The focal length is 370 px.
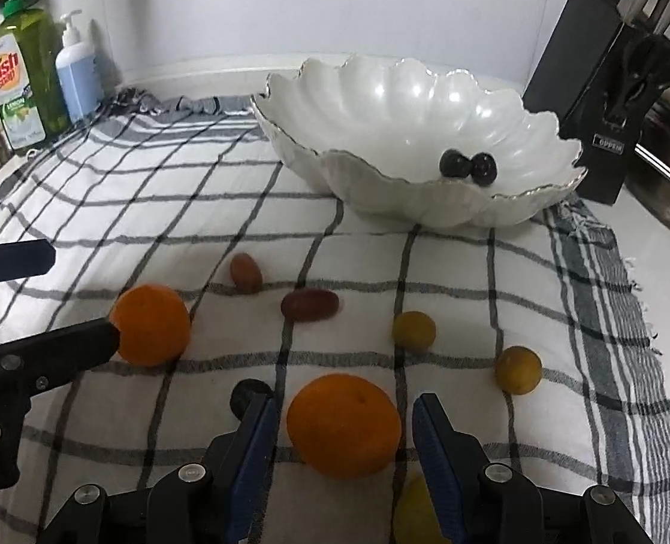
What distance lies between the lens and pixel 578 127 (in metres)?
0.281

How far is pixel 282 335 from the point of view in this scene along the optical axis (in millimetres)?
198

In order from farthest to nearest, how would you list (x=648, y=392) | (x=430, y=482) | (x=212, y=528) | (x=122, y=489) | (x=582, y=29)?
(x=582, y=29), (x=648, y=392), (x=122, y=489), (x=430, y=482), (x=212, y=528)

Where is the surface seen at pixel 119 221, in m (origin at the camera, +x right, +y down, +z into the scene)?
(-0.178, -0.045, 0.268)

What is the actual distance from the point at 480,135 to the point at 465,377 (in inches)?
11.01

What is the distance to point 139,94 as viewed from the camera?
16.96 inches

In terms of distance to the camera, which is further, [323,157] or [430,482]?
[323,157]

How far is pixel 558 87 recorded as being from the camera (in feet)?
0.982

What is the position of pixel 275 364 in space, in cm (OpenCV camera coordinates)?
(-3.1, 4.8, 18.5)

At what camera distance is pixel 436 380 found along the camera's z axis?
0.593 feet

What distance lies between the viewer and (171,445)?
0.495 ft

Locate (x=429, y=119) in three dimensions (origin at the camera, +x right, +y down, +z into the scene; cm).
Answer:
(10.4, -17.2, 38.0)

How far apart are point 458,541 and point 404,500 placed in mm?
69

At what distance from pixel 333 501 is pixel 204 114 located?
0.441m

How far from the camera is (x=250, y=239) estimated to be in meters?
0.252

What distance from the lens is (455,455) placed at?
0.080m

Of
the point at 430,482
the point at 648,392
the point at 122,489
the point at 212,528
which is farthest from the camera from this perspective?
the point at 648,392

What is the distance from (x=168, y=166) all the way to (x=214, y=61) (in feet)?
0.695

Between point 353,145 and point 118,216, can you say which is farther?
point 353,145

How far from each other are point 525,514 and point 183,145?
1.343 ft

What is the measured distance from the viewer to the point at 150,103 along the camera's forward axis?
411 millimetres

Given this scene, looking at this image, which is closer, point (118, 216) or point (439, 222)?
point (439, 222)

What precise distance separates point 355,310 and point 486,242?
0.120 metres
